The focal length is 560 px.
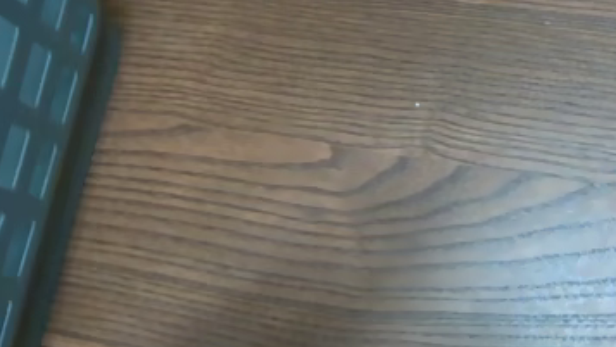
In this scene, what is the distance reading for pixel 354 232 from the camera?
28.1 cm

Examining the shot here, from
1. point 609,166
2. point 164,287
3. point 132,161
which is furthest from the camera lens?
point 132,161

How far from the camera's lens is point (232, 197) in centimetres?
30.0

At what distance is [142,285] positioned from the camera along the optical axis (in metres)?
0.299

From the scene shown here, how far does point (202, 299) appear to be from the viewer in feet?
0.953

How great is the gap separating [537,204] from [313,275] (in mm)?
117

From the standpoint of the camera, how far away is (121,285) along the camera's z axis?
11.88 inches

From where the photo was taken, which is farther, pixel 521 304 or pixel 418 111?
pixel 418 111

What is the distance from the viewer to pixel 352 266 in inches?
10.92

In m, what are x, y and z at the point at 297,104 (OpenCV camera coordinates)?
(-0.005, -0.036, 0.304)

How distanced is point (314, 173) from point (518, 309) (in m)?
0.122

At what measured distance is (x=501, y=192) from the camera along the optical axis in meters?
0.269

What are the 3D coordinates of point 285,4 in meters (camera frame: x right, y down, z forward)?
(-0.011, -0.094, 0.320)

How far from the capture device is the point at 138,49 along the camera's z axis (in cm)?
33.4

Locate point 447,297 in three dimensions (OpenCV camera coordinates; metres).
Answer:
(0.068, 0.060, 0.263)

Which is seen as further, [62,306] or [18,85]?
[62,306]

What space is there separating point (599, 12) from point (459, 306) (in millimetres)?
169

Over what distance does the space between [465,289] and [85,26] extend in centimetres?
22.0

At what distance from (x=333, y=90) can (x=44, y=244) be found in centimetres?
16.0

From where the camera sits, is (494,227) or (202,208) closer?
(494,227)

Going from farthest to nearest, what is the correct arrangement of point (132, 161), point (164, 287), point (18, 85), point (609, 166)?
point (132, 161) > point (164, 287) > point (609, 166) > point (18, 85)

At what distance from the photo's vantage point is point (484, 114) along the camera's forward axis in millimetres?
281

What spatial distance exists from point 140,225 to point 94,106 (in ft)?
0.231
